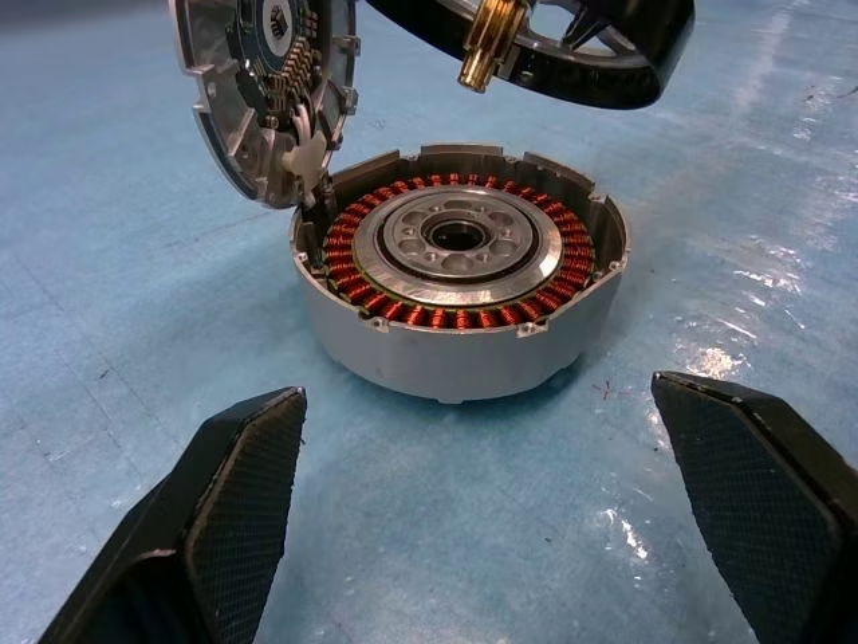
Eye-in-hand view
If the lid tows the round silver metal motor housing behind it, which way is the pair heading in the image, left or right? Left.
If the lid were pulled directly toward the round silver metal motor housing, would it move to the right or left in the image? Right.
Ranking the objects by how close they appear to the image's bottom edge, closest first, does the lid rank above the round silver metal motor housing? No.
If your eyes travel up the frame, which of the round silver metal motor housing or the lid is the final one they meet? The lid.
